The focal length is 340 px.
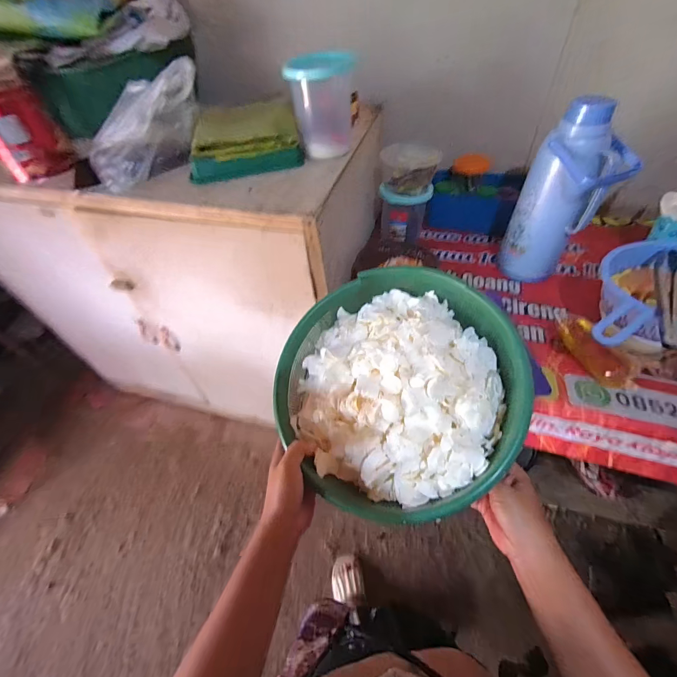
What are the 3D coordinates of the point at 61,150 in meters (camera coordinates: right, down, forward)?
(-0.636, -0.432, 0.772)

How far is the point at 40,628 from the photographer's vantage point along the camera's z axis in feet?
3.73

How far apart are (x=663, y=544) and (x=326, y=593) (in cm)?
106.9

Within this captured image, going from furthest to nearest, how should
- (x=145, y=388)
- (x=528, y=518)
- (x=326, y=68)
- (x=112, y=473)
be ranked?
(x=145, y=388), (x=112, y=473), (x=326, y=68), (x=528, y=518)

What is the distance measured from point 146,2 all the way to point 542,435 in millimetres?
1394

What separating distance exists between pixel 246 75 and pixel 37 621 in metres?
1.96

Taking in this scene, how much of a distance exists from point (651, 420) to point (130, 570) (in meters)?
1.57

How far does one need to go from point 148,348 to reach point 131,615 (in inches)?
38.35

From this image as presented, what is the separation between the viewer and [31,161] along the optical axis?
744 mm

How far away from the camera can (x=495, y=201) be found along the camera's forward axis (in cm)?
94.9

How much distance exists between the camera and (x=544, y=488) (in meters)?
1.16

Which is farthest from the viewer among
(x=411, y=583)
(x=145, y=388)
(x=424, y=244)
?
(x=145, y=388)

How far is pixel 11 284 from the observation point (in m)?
1.23

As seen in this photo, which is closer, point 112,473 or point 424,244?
point 424,244

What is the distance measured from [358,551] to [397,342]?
39.57 inches

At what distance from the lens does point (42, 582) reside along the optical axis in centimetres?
121.0

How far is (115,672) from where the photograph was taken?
3.348 feet

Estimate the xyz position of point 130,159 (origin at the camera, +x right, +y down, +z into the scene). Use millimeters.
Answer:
(-421, -363, 682)

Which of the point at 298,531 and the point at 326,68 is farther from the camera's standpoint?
the point at 326,68

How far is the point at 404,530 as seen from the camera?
1.15 meters

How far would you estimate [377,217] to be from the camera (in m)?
1.01

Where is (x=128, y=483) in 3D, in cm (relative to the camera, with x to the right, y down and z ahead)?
(-86.9, 60.1, 139.3)

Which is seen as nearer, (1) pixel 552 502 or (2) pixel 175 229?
(2) pixel 175 229
